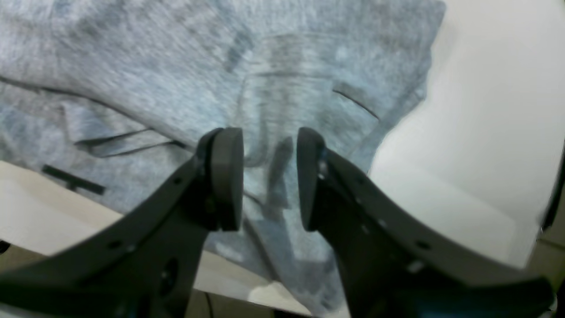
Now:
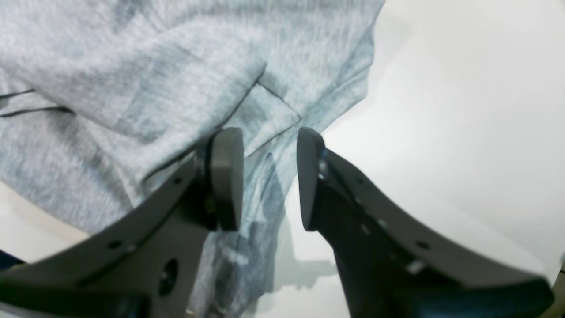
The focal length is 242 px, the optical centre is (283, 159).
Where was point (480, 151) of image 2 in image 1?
[437, 101]
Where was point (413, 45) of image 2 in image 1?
out of view
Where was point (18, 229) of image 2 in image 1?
out of view
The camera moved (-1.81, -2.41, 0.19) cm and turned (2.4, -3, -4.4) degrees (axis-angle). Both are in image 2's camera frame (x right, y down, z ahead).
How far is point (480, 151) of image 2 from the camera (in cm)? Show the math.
Match in image 1: (437, 101)
Lens distortion: small
Without the rotation = (437, 101) rotated by (-2.4, 3, 4.4) degrees = (458, 122)
Parallax in y = 122 - 151 = -29 px
Pixels from centre = 122 - 159 = -37 px
Depth = (focal length * move down - pixels from centre * move ahead) / parallax = (242 * (-2.41) - (-37) * 0.19) / (-29) = (-583.22 - (-7.03)) / (-29) = -576.19 / (-29) = 19.9 cm
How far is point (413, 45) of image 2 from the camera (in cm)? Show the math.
Match in image 1: out of view, so can't triangulate
Depth: about 17.7 cm
